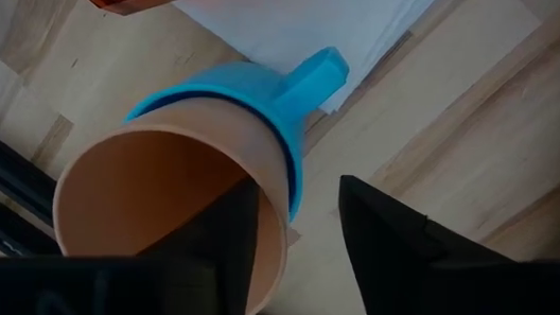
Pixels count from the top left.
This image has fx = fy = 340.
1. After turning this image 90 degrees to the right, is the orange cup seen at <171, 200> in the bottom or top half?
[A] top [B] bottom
A
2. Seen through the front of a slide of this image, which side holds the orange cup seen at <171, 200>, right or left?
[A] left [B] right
A
